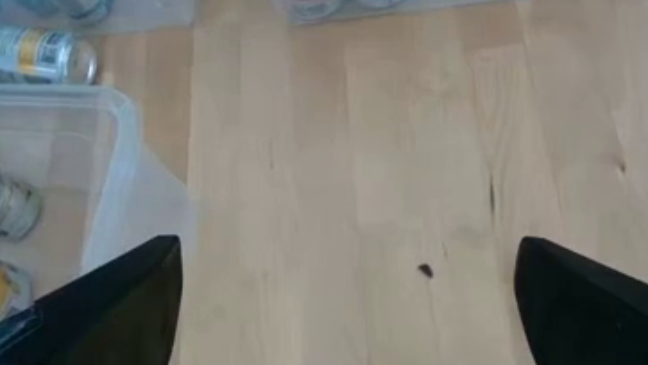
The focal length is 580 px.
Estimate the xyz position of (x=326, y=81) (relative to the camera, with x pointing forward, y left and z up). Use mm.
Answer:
(493, -1, 86)

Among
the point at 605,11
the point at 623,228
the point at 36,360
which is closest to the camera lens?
the point at 36,360

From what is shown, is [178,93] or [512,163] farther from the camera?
[178,93]

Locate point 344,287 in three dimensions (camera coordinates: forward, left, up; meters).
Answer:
(0.429, -0.014, -0.076)

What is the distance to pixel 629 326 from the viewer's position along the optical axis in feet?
0.255

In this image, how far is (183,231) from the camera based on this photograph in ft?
1.515

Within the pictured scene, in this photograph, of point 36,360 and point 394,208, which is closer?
point 36,360

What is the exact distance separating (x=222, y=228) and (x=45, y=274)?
164 millimetres

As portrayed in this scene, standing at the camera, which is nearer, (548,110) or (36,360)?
(36,360)

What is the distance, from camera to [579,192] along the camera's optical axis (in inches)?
16.49

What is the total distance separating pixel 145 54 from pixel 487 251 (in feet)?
1.173

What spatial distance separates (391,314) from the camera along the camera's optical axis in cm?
41.6

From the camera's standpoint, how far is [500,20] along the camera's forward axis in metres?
0.479

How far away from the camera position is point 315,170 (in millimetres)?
466

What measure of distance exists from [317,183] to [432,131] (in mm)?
98

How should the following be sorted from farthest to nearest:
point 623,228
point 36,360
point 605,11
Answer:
point 605,11 > point 623,228 > point 36,360

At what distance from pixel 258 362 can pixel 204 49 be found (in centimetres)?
28.5

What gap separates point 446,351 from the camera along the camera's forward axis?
0.400 m

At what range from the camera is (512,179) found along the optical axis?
1.415 feet

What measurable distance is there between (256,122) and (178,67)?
0.344ft

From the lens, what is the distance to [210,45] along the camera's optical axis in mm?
532

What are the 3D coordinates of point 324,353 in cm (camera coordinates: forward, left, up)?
(41.5, 0.0, -12.1)

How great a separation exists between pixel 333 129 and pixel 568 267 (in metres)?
0.388
